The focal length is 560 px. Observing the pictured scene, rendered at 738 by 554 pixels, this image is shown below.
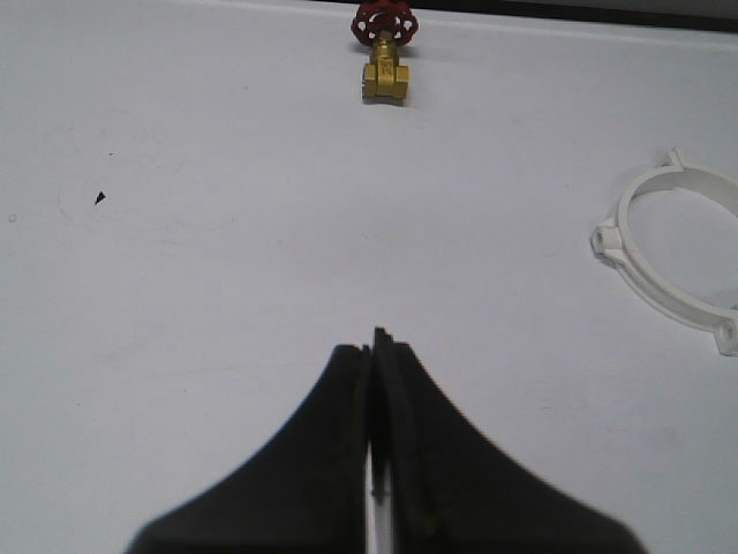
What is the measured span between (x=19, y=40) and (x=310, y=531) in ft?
1.67

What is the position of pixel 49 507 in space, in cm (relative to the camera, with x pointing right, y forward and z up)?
(-15.3, 27.2, -12.2)

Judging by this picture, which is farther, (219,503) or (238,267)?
(238,267)

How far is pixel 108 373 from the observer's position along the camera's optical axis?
30.9 cm

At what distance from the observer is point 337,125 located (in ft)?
1.40

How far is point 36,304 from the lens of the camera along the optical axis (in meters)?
0.33

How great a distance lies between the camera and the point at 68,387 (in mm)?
303

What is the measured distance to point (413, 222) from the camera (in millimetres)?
384

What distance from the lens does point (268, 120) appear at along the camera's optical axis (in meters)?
0.42

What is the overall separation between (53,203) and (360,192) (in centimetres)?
19.8

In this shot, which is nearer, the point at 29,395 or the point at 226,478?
the point at 226,478

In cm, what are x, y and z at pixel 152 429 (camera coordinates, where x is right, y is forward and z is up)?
(-11.2, 29.5, -9.2)

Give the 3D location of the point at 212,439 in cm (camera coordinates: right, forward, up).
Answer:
(-8.2, 29.5, -9.7)

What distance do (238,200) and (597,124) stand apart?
28.7 cm

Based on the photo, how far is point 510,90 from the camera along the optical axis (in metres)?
0.47

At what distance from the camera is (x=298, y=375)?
318mm

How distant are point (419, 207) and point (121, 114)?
0.739ft

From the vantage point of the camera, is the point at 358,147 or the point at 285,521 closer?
the point at 285,521

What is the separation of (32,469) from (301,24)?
382 millimetres

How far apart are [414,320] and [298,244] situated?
9.0 cm

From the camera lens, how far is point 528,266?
0.37 meters

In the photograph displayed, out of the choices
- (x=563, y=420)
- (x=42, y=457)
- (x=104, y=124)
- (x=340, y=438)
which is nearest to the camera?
(x=340, y=438)

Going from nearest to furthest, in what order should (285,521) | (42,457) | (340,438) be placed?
(285,521)
(340,438)
(42,457)
